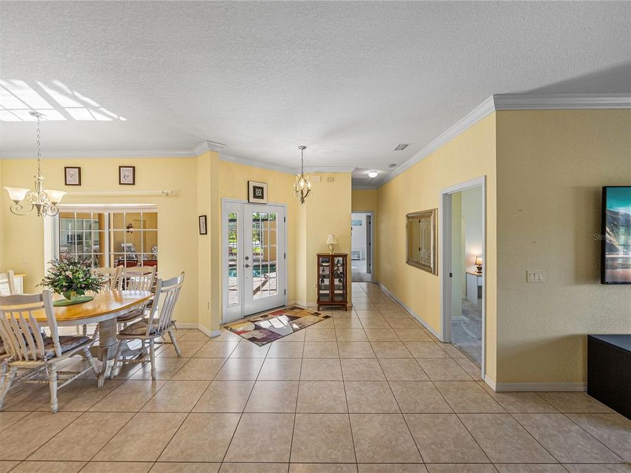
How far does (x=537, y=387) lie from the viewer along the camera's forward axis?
2659 mm

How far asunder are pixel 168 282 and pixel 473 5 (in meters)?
3.54

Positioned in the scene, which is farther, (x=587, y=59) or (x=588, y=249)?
(x=588, y=249)

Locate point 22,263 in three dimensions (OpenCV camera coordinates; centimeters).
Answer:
(-469, 43, 438)

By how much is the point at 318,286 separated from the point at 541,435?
382 cm

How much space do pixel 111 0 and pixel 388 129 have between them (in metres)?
2.85

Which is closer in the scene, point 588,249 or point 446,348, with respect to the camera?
point 588,249

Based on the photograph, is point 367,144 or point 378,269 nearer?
point 367,144

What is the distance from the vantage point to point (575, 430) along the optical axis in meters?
2.14

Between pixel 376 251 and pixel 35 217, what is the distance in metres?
7.25

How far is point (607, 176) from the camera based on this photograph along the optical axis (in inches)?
102

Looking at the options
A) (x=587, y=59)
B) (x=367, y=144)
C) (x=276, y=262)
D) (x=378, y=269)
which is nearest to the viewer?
(x=587, y=59)

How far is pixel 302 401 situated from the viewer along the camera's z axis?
250 centimetres

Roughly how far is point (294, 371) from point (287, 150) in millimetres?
3163

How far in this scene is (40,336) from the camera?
2.35 m

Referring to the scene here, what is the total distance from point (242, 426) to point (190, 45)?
2865 millimetres

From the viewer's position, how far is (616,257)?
254 centimetres

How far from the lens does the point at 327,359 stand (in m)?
3.35

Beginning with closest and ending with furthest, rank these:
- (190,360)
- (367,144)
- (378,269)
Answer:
(190,360)
(367,144)
(378,269)

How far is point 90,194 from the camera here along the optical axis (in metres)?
4.33

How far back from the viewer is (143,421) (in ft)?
7.44

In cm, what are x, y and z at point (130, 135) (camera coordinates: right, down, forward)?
(-247, -135, 365)

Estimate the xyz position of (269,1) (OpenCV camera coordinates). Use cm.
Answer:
(-25, -131, 152)
